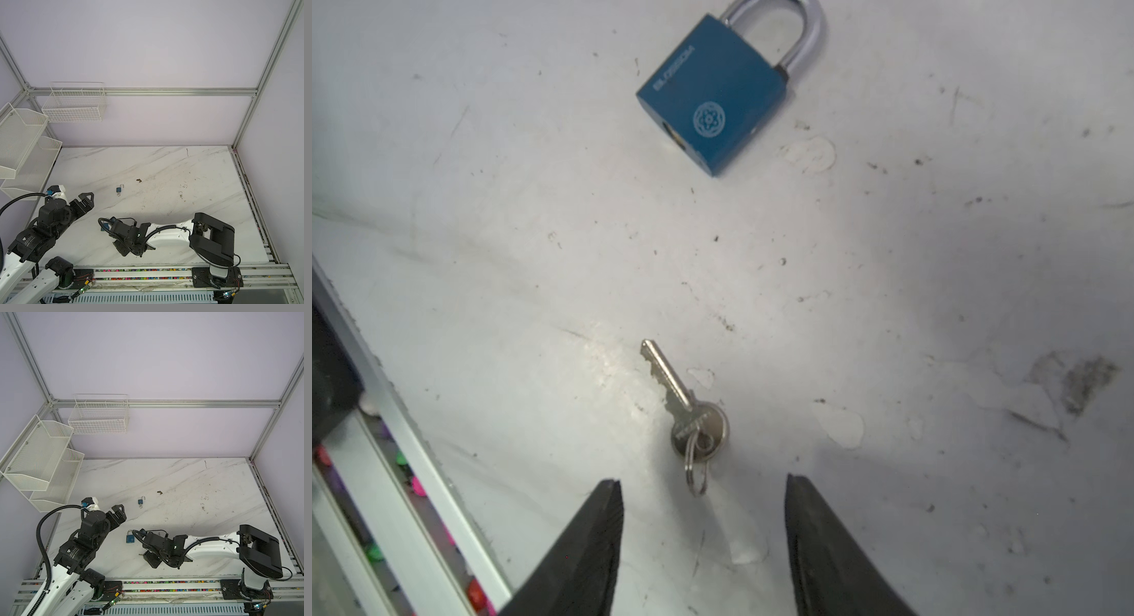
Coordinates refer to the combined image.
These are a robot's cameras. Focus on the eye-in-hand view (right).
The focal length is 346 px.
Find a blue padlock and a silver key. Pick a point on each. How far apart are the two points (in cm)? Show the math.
Blue padlock: pixel (714, 99), depth ≈ 11.0 cm
Silver key: pixel (682, 402), depth ≈ 11.9 cm
Gap in the image plane ≈ 9.4 cm
Depth gap = 11.9 − 11.0 = 0.9 cm
Total distance = √(gap in the image plane² + depth gap²) = √(9.4² + 0.9²) = 9.4 cm
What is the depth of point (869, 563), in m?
0.063
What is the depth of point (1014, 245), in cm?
10.6
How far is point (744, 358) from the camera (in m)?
0.117
